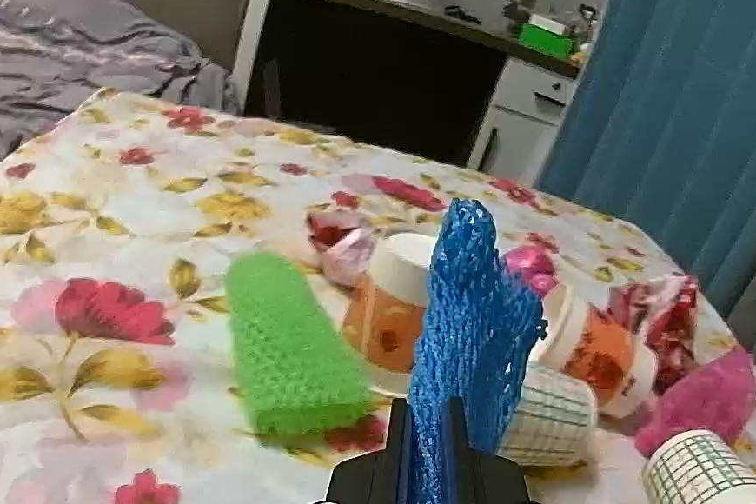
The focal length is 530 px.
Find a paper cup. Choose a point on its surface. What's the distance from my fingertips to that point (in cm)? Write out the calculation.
Where the fingertips would meet: pixel (427, 424), depth ≈ 13.1 cm
Paper cup: pixel (552, 428), depth ≈ 25.2 cm
Forward = object depth − fingertip depth = 25.2 − 13.1 = 12.1 cm
Right of the fingertips ≈ 6.2 cm
Down from the fingertips ≈ 3.6 cm
Total distance = √(forward² + right² + down²) = √(12.1² + 6.2² + 3.6²) = 14.1 cm
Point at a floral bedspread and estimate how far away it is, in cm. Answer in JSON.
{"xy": [10, 408], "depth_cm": 19.1}
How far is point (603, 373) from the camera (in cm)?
31.3
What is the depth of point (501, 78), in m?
1.382
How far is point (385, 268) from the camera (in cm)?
27.6
